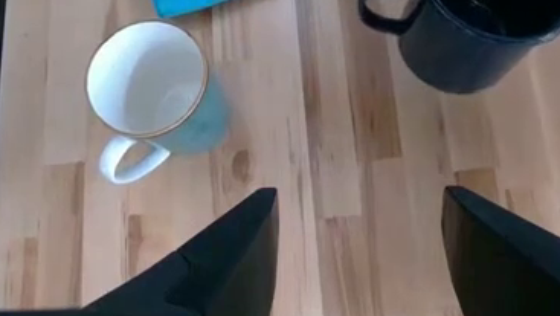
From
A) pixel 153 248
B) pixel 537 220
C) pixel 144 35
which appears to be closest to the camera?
pixel 144 35

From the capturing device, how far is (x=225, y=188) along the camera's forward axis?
0.484 meters

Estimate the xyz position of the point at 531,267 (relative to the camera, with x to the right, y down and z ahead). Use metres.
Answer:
(0.035, 0.015, 0.067)

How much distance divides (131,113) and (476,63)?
28.7cm

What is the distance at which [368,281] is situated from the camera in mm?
449

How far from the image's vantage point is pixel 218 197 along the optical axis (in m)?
0.483

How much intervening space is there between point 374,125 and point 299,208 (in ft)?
0.352

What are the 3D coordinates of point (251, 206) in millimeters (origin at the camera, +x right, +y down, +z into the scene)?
(-5, 9, 97)

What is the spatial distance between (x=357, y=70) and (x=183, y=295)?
44.7 centimetres

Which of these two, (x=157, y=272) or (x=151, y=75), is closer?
(x=157, y=272)

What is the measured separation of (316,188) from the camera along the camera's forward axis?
472 millimetres

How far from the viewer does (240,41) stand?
20.18 inches

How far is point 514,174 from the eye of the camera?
44.9 cm

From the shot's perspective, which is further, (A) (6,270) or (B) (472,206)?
(A) (6,270)

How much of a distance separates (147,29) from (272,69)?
0.146 metres

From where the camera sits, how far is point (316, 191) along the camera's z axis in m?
0.471

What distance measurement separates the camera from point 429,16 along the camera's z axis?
281 mm

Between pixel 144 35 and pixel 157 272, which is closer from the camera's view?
pixel 157 272

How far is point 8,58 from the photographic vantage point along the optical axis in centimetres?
54.4

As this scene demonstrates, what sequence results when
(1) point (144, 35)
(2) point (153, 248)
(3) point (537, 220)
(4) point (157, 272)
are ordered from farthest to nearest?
(2) point (153, 248)
(3) point (537, 220)
(1) point (144, 35)
(4) point (157, 272)

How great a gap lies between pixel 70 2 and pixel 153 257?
11.57 inches

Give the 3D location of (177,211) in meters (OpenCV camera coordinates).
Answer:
(-0.096, 0.050, 0.485)
